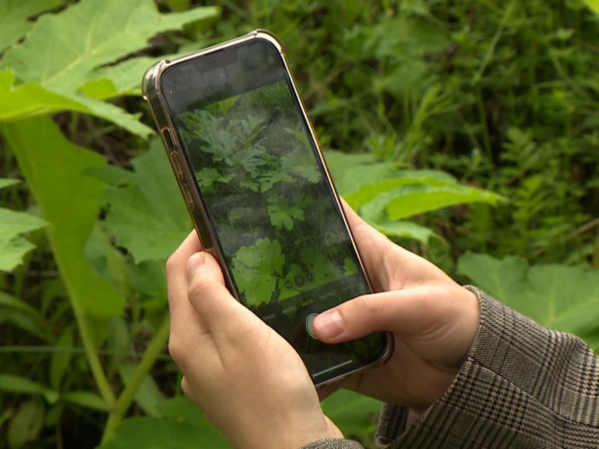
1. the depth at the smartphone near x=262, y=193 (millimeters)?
498 millimeters
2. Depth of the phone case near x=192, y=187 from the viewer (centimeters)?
48.6 centimeters
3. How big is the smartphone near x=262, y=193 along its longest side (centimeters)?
14.9 centimeters
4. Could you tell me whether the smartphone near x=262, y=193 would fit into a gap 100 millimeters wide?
yes
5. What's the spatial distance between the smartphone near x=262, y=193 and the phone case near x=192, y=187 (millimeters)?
32 millimeters
